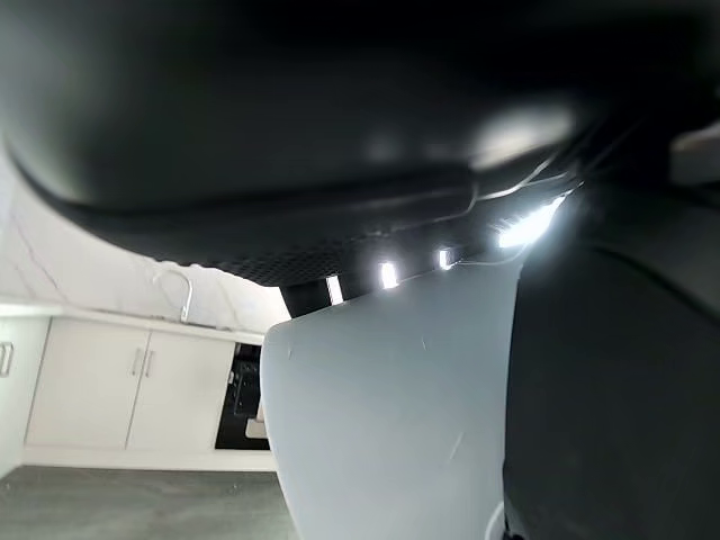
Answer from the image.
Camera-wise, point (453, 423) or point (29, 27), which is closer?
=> Point (29, 27).
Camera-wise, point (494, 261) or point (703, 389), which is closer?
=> Point (703, 389).
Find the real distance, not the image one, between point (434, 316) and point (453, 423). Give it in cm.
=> 2.5 cm.
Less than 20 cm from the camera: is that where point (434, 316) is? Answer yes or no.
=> Yes.
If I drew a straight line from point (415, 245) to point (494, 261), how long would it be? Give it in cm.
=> 2.0 cm.
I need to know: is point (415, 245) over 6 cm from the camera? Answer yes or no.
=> Yes.
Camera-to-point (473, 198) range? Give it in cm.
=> 6.6 cm.
